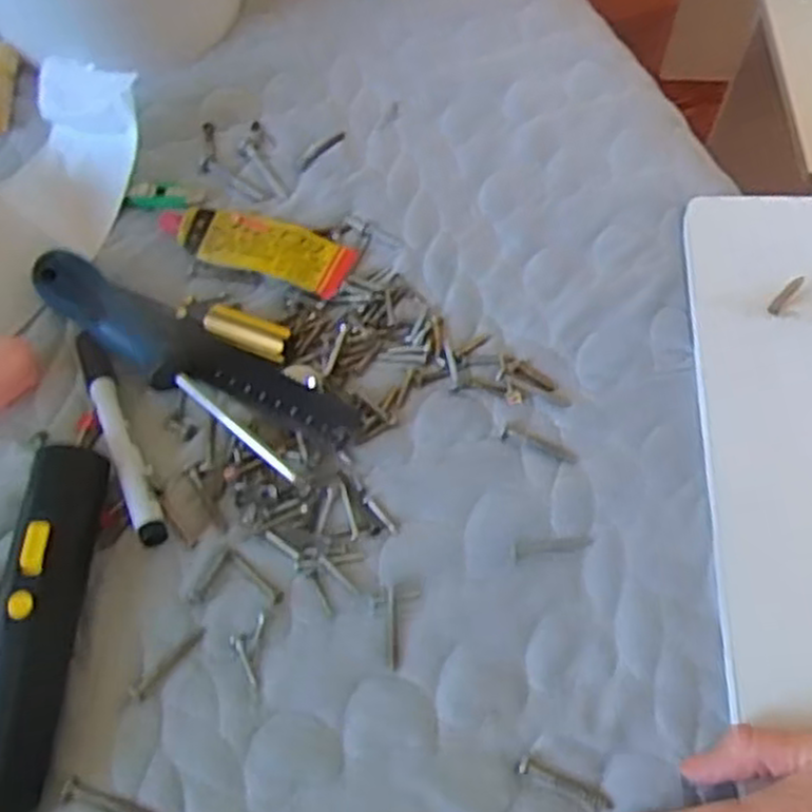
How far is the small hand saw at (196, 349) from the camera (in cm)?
44.4
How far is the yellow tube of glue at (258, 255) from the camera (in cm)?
48.3
